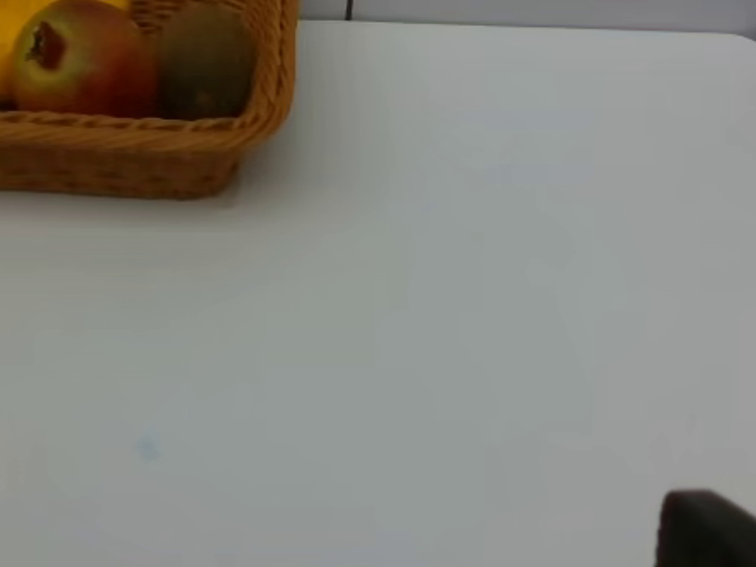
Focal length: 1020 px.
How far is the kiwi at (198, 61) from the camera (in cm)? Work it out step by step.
True size ≈ 5.3 cm
Endpoints: (159, 61), (255, 61)
Size in pixels = 255 − 159 = 96 px
Depth = focal length × true size ÷ size in pixels = 1020 × 5.3 ÷ 96 = 56.3 cm
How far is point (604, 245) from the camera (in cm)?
54.3
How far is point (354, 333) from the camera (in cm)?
49.6
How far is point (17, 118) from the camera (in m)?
0.50
